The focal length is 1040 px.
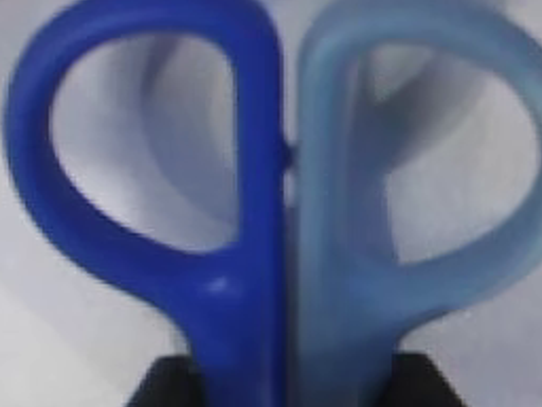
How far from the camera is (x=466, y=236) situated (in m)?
0.11

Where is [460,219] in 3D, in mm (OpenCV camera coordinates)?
(21, 2, 113)

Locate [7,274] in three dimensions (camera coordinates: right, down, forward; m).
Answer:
(-0.030, 0.008, 0.121)

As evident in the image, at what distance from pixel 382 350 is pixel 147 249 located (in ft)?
0.09

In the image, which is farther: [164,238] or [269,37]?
[164,238]

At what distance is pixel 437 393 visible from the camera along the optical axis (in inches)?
4.14

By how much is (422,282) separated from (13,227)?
46 mm

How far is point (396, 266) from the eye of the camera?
0.11 metres

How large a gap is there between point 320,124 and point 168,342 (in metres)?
0.04

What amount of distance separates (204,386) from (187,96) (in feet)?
0.10

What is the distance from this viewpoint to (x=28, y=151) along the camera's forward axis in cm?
10.1

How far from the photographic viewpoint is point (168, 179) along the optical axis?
11.4 centimetres

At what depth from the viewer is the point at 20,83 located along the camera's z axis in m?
0.10

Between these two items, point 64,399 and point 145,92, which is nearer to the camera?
point 145,92

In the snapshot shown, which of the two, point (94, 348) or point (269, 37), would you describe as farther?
point (94, 348)

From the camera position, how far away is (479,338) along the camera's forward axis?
12.2cm

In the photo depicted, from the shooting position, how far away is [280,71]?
0.10 meters

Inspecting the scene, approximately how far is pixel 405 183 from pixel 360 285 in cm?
1.3

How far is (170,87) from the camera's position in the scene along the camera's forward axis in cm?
10.8

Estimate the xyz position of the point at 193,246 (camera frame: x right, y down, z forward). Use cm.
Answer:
(-0.9, 0.5, 11.8)
